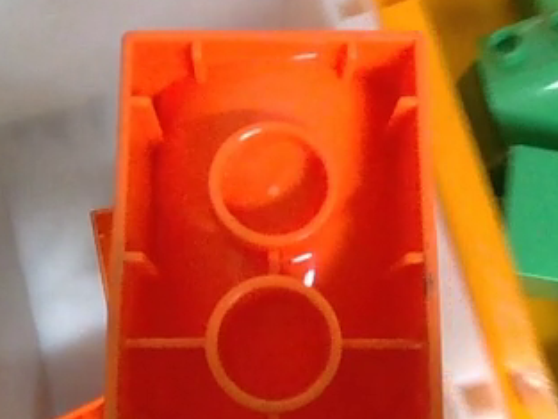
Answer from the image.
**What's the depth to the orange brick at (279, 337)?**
7.2 cm

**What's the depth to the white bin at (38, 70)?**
19.2 cm

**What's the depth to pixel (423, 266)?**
6.9 cm

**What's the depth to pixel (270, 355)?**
7.2 cm

